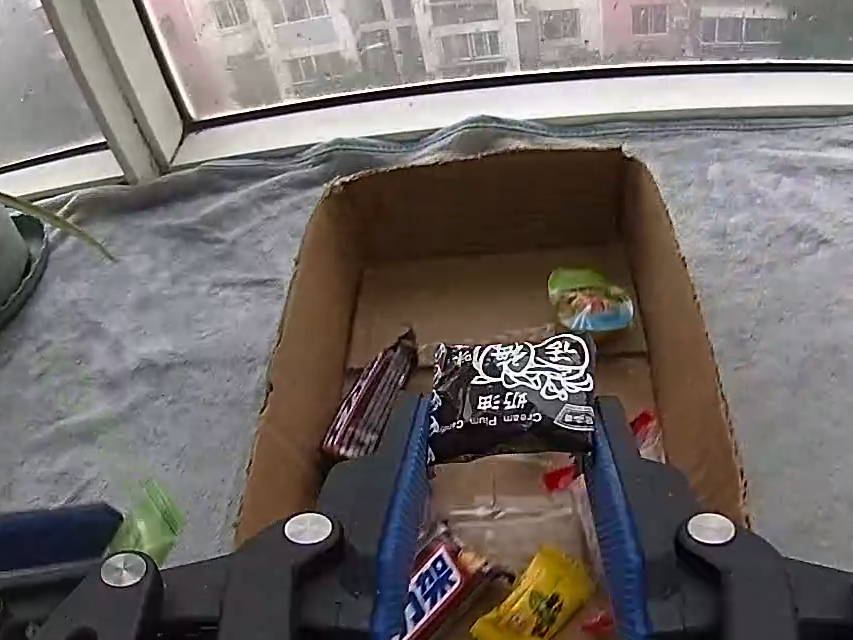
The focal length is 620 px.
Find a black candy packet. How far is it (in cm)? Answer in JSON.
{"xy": [505, 398], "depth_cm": 12.2}
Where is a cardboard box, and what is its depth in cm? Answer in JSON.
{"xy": [444, 249], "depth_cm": 35.6}
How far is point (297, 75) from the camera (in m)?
0.451
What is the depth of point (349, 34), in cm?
42.9
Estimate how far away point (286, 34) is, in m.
0.426
